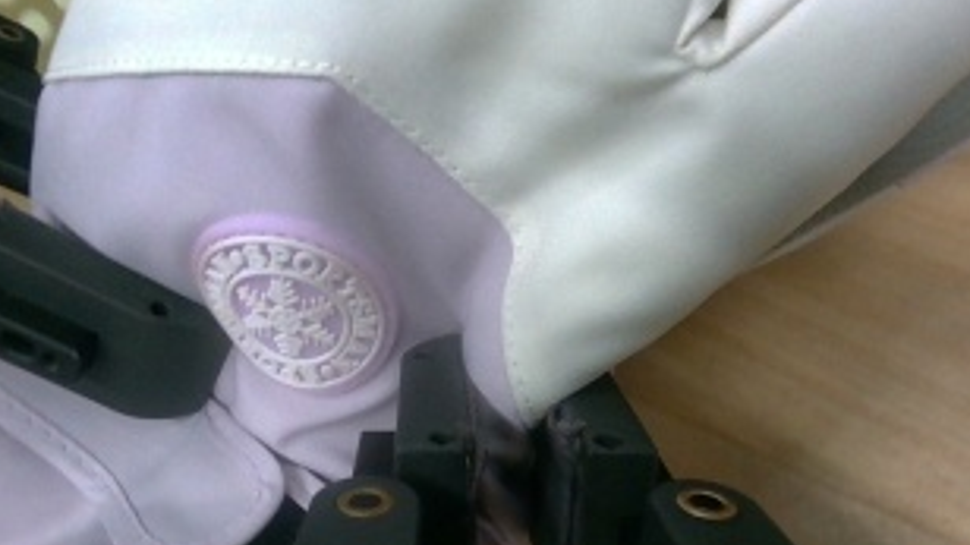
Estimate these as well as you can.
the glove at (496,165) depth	7.6 cm
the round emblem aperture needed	2.4 cm
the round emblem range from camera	8.5 cm
